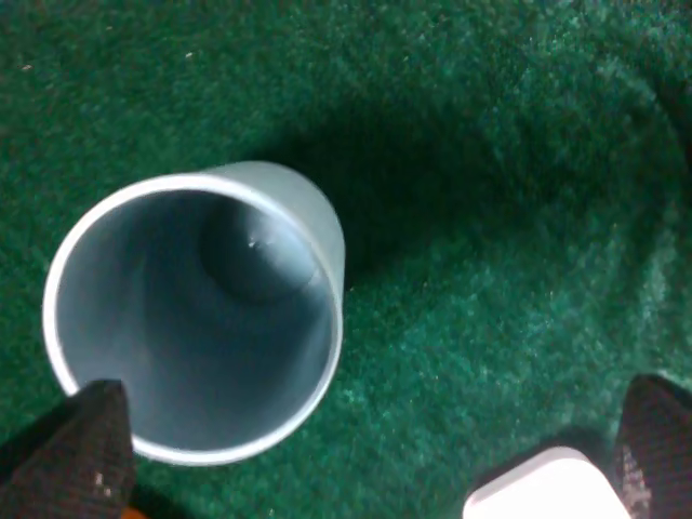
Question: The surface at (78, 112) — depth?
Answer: 10.0 inches.

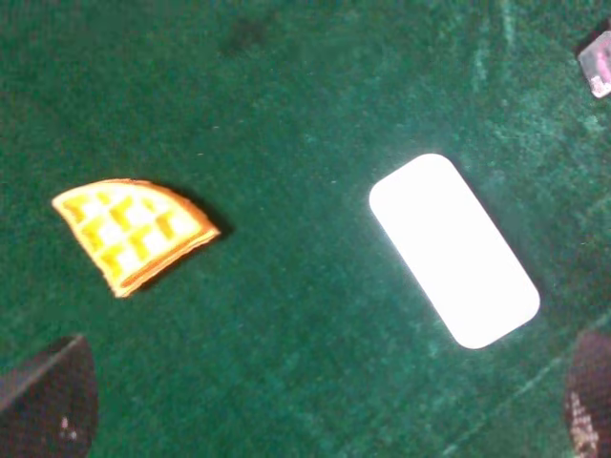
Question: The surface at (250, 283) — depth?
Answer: 16.8 inches.

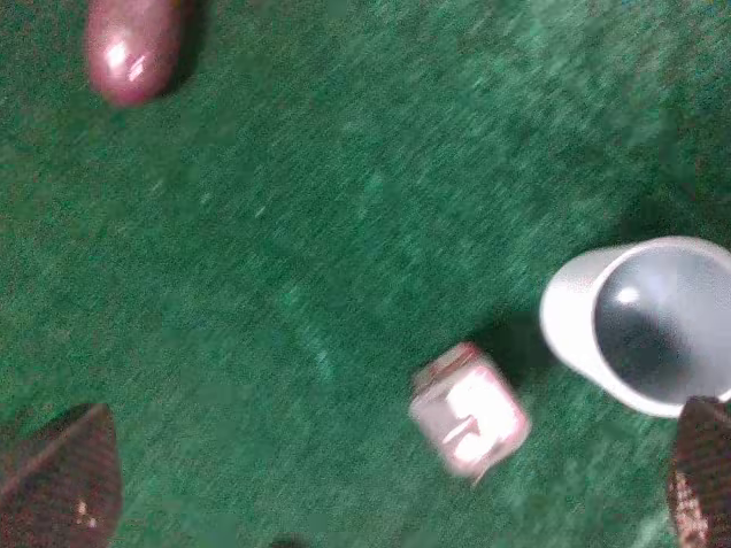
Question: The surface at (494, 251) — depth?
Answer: 15.3 inches.

